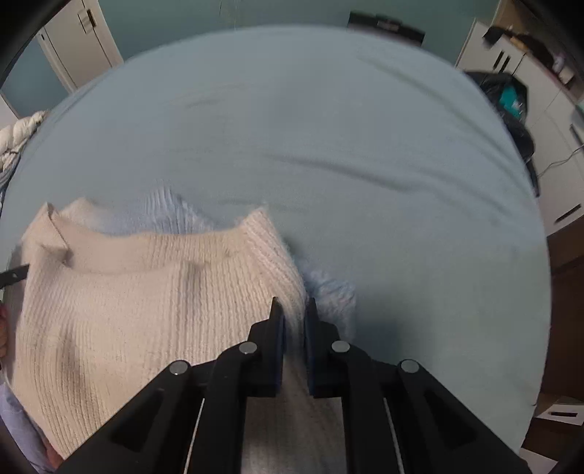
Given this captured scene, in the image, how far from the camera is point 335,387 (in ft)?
0.220

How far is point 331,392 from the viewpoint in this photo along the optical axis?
0.068 metres

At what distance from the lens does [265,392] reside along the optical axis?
0.066m

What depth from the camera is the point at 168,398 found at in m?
0.050

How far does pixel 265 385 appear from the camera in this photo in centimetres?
6.6

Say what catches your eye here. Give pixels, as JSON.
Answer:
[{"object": "rolled white duvet", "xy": [18, 135]}, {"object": "white door", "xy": [80, 41]}, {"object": "bed sheet", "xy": [365, 163]}, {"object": "dark bag", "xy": [507, 95]}]

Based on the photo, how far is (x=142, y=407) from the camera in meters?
0.045

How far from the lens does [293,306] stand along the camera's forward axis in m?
0.113
